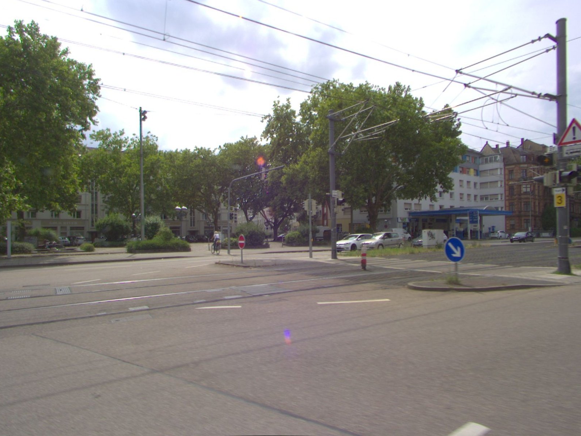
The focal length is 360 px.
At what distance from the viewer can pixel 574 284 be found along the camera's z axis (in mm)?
9620

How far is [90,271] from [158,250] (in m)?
14.0

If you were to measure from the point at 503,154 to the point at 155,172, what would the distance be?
74.6 meters

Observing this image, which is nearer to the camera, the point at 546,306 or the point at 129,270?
the point at 546,306

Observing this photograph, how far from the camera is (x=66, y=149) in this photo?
78.2 ft

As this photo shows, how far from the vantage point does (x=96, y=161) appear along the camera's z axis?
5103 centimetres

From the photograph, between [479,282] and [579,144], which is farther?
[579,144]

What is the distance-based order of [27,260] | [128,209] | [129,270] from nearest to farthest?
[129,270], [27,260], [128,209]

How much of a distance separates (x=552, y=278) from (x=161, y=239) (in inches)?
1101

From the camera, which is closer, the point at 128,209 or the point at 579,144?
the point at 579,144

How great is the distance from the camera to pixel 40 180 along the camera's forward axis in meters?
27.4

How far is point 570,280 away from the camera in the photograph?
404 inches

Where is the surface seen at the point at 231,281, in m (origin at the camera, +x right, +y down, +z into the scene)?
(-1.75, 1.79, 10.31)

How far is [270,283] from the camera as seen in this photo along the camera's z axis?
10073 mm

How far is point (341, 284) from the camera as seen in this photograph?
9879mm

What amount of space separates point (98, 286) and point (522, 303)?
394 inches

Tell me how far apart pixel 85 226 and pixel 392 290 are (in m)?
76.9

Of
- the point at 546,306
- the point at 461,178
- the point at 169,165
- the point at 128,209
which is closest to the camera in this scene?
the point at 546,306

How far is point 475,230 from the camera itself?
69250 mm

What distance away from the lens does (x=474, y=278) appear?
10523mm

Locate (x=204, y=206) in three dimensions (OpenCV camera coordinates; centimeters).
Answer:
(-1787, -230, 7274)

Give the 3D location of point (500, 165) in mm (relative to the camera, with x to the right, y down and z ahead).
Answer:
(46521, -11148, 82596)

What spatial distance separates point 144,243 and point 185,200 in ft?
111
